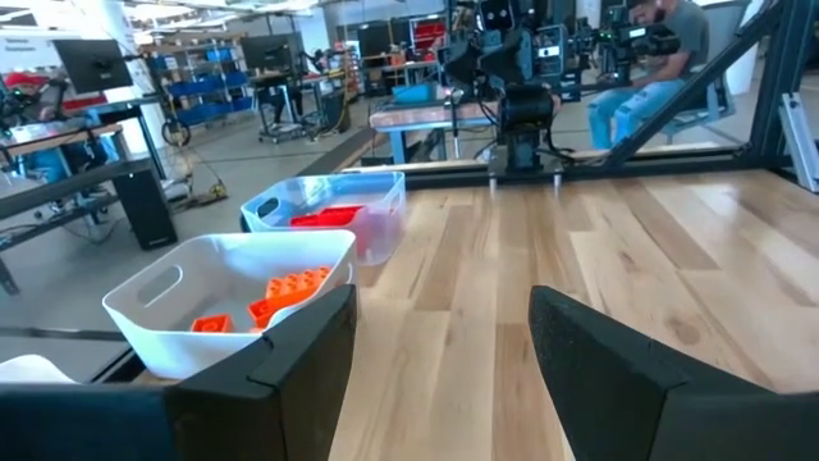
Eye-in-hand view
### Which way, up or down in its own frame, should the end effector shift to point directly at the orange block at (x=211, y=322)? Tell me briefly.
Go down.

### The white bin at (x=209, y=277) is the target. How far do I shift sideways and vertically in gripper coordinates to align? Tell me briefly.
Move the gripper 237 mm left and 145 mm down.

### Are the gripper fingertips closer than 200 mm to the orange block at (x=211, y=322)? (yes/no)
No.

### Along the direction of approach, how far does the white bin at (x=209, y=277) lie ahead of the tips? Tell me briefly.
317 mm.

